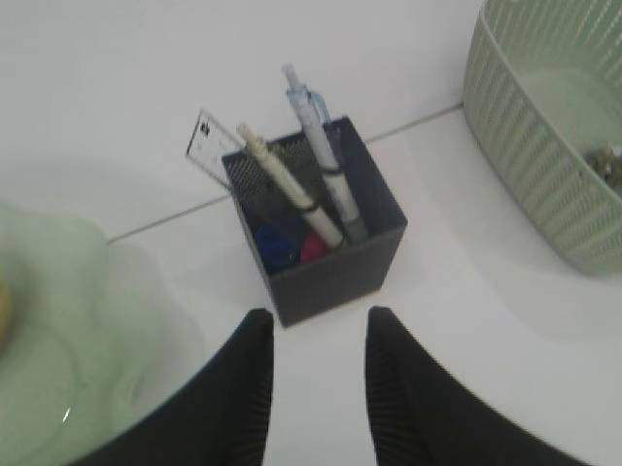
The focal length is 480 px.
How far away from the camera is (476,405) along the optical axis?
0.077m

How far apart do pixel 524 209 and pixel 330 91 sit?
0.172m

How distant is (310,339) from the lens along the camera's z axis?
11.96 inches

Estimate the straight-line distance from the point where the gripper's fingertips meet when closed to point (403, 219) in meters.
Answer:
0.111

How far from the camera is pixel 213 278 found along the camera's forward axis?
32.0cm

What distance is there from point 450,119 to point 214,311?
23.1 cm

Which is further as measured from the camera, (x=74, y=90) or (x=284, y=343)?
(x=74, y=90)

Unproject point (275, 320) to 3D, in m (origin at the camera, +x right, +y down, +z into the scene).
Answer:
(-0.023, 0.067, 0.308)

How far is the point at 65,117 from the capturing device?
375mm

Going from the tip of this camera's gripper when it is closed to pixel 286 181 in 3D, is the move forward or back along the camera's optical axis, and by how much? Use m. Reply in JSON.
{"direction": "forward", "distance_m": 0.116}

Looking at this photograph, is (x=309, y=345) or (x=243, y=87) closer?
(x=309, y=345)

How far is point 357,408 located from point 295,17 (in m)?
0.322

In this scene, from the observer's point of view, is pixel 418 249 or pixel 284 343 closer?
pixel 284 343

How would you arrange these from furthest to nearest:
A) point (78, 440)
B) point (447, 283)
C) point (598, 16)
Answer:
point (598, 16) > point (447, 283) > point (78, 440)

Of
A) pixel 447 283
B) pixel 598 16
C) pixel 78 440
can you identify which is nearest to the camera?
pixel 78 440

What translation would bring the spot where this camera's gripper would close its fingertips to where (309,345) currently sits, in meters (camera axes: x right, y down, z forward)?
(-0.003, 0.049, 0.182)

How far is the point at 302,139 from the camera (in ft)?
0.816

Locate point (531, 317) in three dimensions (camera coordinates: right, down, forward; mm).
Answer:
(141, 65, 310)

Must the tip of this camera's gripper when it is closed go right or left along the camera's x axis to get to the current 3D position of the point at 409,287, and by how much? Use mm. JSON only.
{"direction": "right", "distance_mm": 63}

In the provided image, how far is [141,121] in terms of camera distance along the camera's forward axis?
37.4 centimetres

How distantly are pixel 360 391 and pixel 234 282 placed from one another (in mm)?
106

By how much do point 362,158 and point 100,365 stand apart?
0.662 feet

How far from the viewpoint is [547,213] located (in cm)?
30.6

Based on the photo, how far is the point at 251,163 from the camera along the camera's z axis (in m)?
0.238

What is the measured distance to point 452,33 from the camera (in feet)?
1.368

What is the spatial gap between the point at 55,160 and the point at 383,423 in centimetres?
34.2

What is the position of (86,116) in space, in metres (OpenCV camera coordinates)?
(-0.175, -0.078, 0.375)
